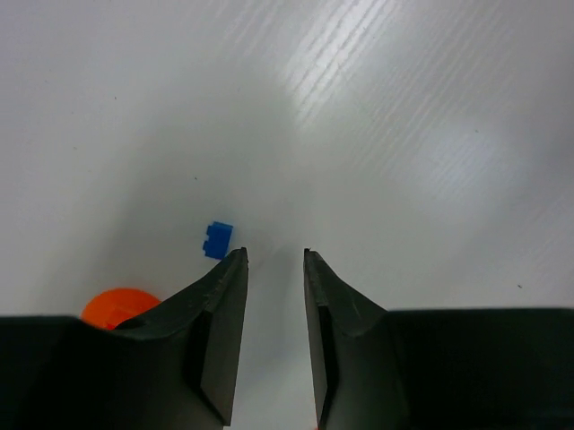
**Of the two, the surface at (214,392) and the surface at (370,200), which is closest to the camera?**
the surface at (214,392)

**Check whether the distance from the camera to the surface at (229,206) is below 30 centimetres.**
yes

**What's the depth to the surface at (196,193) in cm? Round it.**
16 centimetres

**how far away is the surface at (337,30) from the camera in this shot
Report lengths in cm. Round it.**
15 centimetres

**Along the viewing direction, how far away is the surface at (344,106) in cm? Round it.**
16 centimetres

